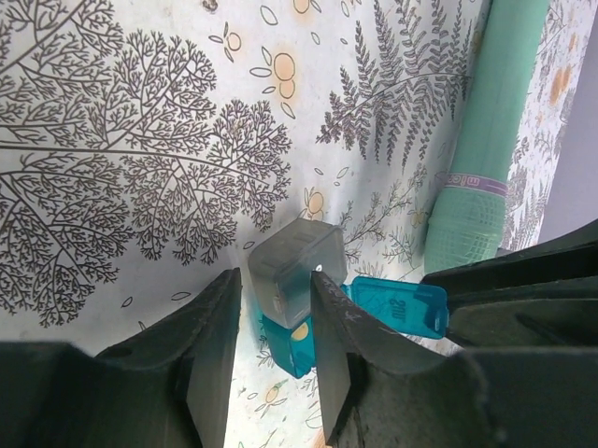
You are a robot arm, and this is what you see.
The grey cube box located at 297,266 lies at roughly 144 mm from the camera.
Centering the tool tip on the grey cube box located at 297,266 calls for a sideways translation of 9 mm to the right.
